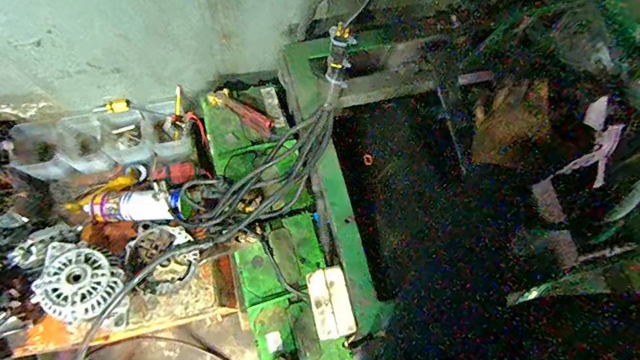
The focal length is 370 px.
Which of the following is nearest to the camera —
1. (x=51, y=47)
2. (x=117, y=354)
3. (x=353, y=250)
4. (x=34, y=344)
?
(x=353, y=250)

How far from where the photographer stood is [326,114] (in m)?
0.633

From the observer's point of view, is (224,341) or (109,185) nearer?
(109,185)

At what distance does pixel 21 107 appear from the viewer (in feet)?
2.647

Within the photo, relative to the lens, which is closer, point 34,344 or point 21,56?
point 21,56

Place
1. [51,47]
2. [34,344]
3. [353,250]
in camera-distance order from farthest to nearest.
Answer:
[34,344]
[51,47]
[353,250]

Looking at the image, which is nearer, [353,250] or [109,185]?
[353,250]

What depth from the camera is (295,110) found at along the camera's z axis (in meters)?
0.684

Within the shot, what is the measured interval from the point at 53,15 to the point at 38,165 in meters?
0.383

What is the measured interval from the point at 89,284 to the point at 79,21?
46.2cm

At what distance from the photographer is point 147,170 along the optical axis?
887 mm

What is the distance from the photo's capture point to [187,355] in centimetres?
118.5

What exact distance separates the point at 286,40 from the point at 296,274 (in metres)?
0.471

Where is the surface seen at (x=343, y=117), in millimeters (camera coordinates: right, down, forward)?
(39, -106, 632)

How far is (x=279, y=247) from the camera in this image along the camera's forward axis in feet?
2.435

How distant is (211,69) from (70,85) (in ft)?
0.927

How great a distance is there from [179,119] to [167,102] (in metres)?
0.063

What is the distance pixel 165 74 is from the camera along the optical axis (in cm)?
79.1

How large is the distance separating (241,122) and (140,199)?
27.0cm

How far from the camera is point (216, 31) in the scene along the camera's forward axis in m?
0.724

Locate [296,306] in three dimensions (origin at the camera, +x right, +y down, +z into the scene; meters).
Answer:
(-0.045, 0.240, 0.712)

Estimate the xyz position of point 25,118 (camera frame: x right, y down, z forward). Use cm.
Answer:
(-64.3, -13.5, 81.9)

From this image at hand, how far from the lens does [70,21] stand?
62.8cm
